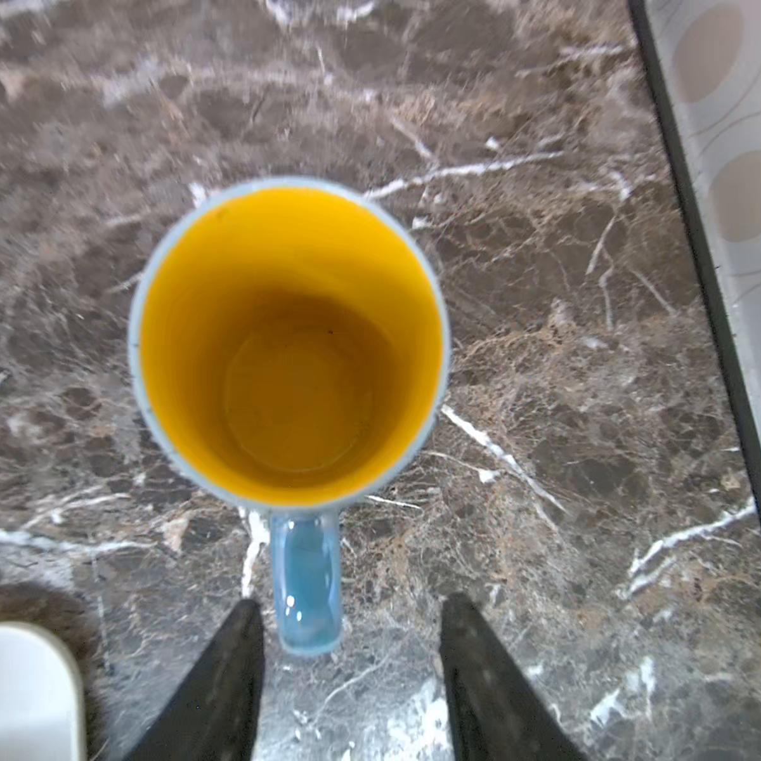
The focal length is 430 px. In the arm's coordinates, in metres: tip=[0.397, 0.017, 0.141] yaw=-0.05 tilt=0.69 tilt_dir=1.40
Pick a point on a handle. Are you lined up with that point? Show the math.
Handle: pixel (305, 537)
Going straight down, the gripper lands at: (340, 594)
Gap right in the picture ≈ -0.010 m
Gap up in the picture ≈ 0.015 m
Picture right, in the arm's axes = (cos(yaw), sin(yaw)) = (cos(-0.05), sin(-0.05)) = (0.999, -0.050)
Picture up, in the arm's axes = (-sin(yaw), cos(yaw)) = (0.050, 0.999)
Move = gap right × picture right + gap up × picture up = -0.010 × (0.999, -0.050) + 0.015 × (0.050, 0.999) = (-0.009, 0.015) m
Target = tip + move = (0.397, 0.017) + (-0.009, 0.015) = (0.388, 0.032) m
Length of the move = √((-0.009)² + 0.015²) = 0.017 m
Lined up (within 0.02 m)? 0.017 < 0.02, so yes
